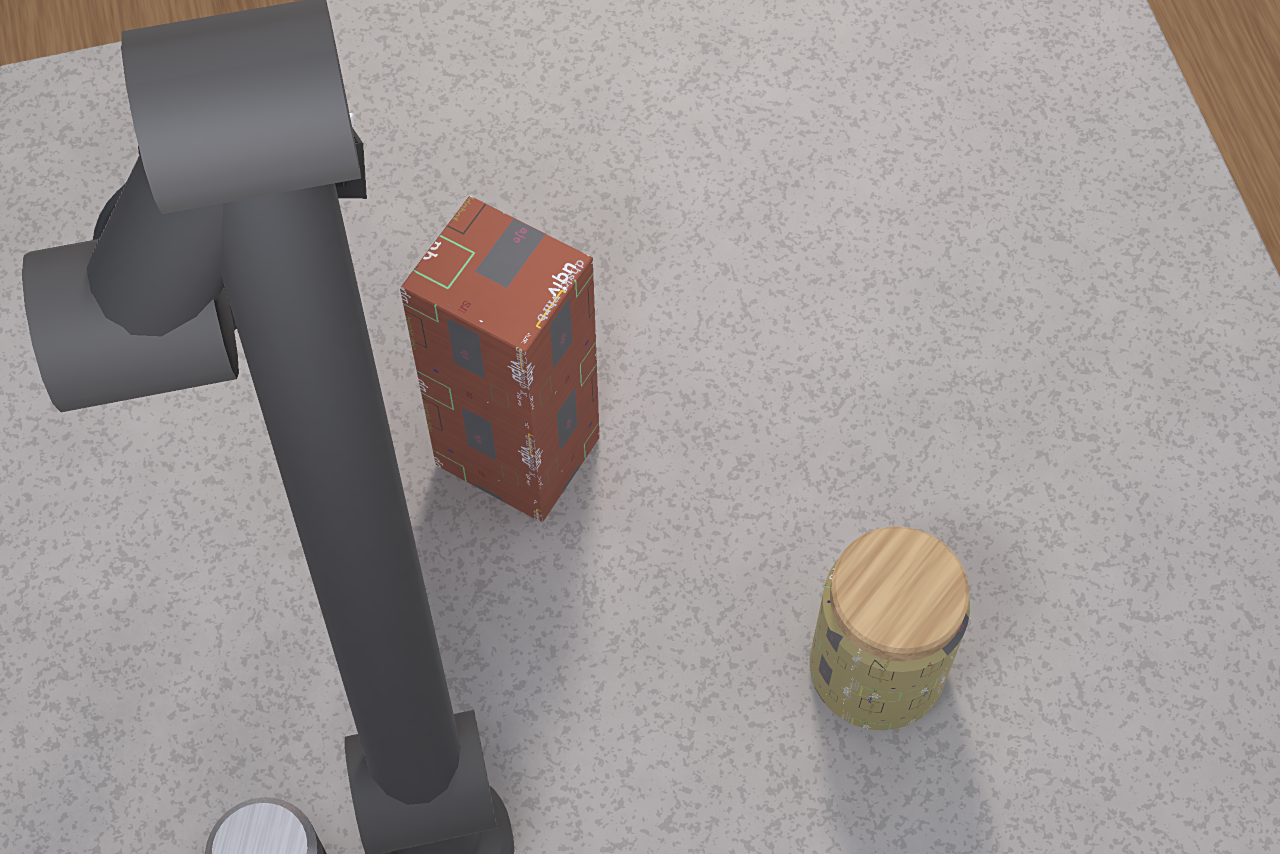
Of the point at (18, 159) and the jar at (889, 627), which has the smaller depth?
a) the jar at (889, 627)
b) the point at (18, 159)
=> a
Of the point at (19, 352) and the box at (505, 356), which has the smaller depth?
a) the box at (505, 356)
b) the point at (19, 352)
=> a
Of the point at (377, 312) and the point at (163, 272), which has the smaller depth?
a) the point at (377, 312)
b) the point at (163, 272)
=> b
